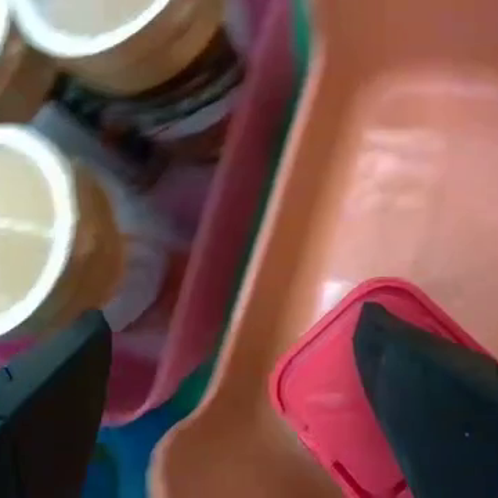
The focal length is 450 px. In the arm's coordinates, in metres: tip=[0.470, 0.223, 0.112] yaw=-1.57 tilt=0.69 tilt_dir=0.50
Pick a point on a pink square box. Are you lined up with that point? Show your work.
Pink square box: at (347, 363)
Where the gripper would land, going straight down: (287, 344)
Offset right in the image ≈ 0.026 m
Offset up in the image ≈ -0.008 m
Image right, in the arm's axes = (cos(yaw), sin(yaw)) = (cos(-1.57), sin(-1.57)) = (0.001, -1.000)
Image up, in the arm's axes = (-sin(yaw), cos(yaw)) = (1.000, 0.001)
Move = offset right · image right + offset up · image up = 0.026 · (0.001, -1.000) + (-0.008) · (1.000, 0.001) = (-0.008, -0.026) m
Goal = tip + move = (0.470, 0.223) + (-0.008, -0.026) = (0.462, 0.197) m
Length of the move = √((-0.008)² + (-0.026)²) = 0.027 m
Lined up (within 0.02 m)? 0.027 ≥ 0.02, so no
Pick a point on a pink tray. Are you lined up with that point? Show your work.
Pink tray: at (228, 208)
Where the gripper would land, going straight down: (287, 344)
Offset right in the image ≈ -0.008 m
Offset up in the image ≈ 0.041 m
Image right, in the arm's axes = (cos(yaw), sin(yaw)) = (cos(-1.57), sin(-1.57)) = (0.001, -1.000)
Image up, in the arm's axes = (-sin(yaw), cos(yaw)) = (1.000, 0.001)
Move = offset right · image right + offset up · image up = -0.008 · (0.001, -1.000) + 0.041 · (1.000, 0.001) = (0.041, 0.008) m
Goal = tip + move = (0.470, 0.223) + (0.041, 0.008) = (0.511, 0.231) m
Length of the move = √(0.041² + 0.008²) = 0.042 m
Lined up (within 0.02 m)? 0.042 ≥ 0.02, so no
